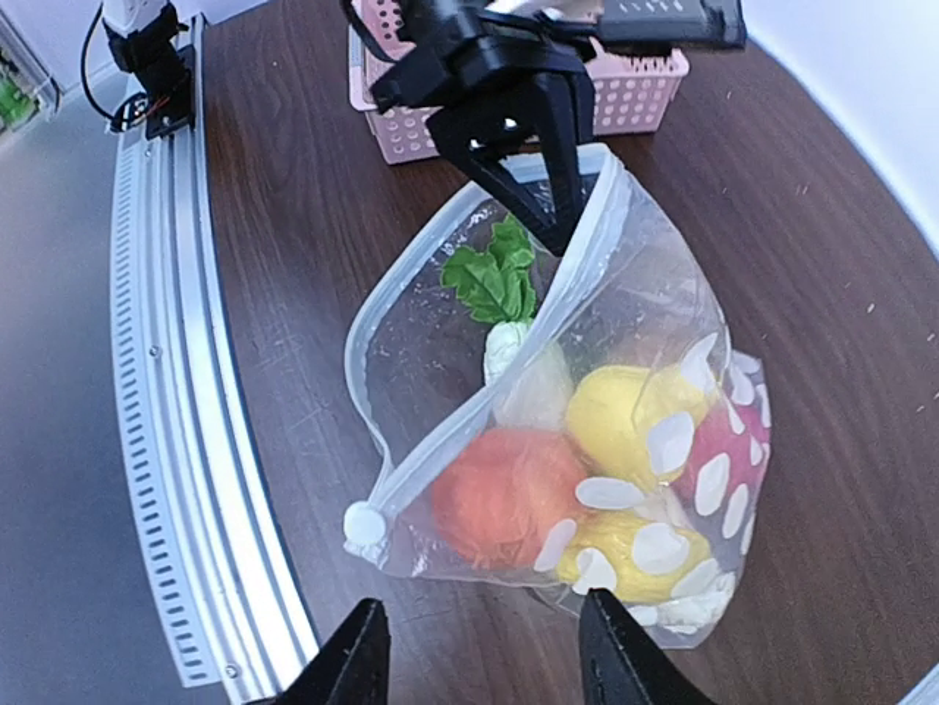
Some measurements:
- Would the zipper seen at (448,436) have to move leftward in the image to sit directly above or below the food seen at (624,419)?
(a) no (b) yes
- (a) no
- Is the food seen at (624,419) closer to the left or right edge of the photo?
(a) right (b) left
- (a) right
